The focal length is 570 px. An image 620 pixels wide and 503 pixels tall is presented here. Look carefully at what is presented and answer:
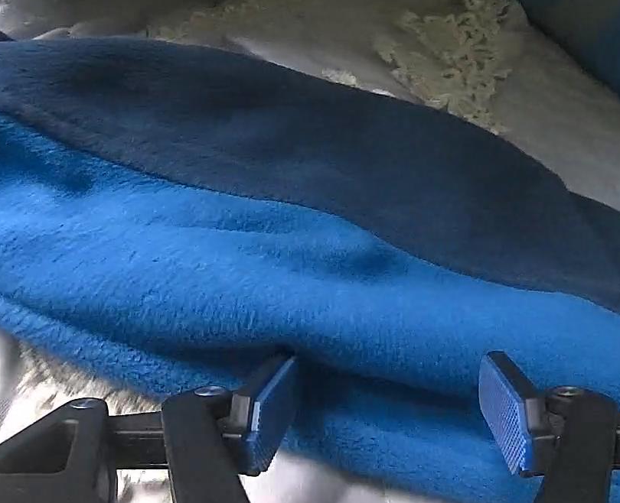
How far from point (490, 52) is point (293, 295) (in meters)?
0.278

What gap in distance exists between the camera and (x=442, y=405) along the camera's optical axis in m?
0.180

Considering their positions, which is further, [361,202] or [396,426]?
[361,202]

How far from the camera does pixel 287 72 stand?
9.36 inches

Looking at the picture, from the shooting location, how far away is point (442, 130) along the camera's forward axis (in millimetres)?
253

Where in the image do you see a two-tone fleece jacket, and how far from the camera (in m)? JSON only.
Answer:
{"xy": [182, 214], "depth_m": 0.187}

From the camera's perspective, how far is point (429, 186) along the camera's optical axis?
233mm

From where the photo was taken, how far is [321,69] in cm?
29.0

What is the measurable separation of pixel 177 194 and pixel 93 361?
0.211 feet

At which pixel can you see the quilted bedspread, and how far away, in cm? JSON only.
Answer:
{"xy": [611, 137], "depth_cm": 38.0}

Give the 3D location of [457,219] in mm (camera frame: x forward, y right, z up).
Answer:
(228, 60, 13)

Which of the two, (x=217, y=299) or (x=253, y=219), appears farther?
(x=253, y=219)

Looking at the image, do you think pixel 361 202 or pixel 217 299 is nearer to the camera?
pixel 217 299

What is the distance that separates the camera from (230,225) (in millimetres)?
189

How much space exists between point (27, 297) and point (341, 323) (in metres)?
0.094

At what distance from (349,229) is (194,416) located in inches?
4.64

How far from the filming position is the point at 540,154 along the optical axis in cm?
32.9

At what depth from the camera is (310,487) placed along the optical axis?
165 mm

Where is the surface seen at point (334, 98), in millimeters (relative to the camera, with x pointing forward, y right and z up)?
(243, 10, 67)
